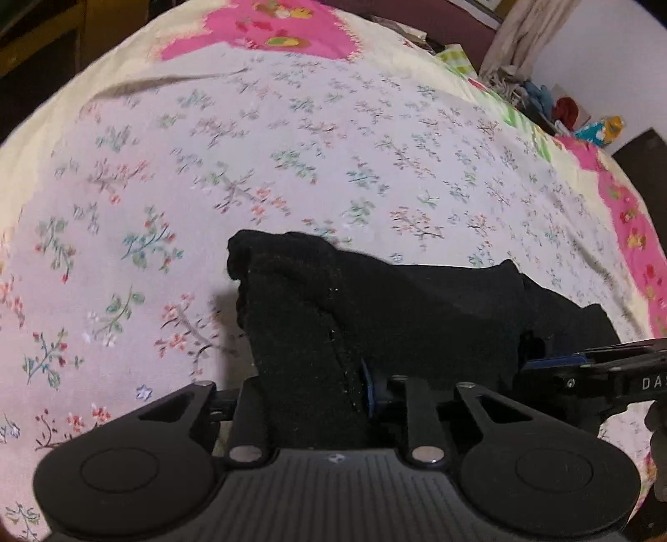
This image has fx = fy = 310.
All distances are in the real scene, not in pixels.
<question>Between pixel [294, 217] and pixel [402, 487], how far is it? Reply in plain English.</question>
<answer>Pixel [402, 487] and pixel [294, 217] are 20.3 cm apart.</answer>
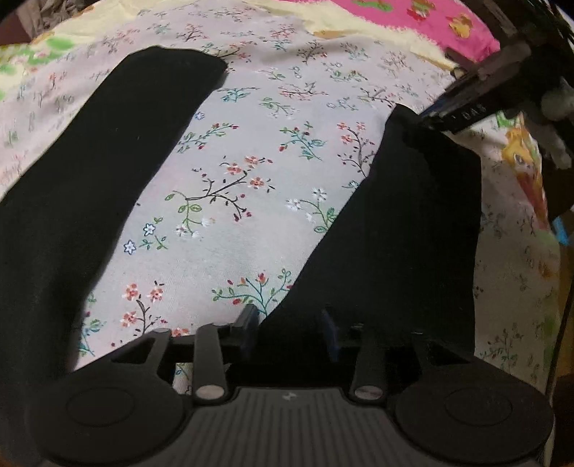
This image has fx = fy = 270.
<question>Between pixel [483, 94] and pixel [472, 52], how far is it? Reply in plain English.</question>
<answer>Pixel [472, 52] and pixel [483, 94] are 63.9 cm apart.</answer>
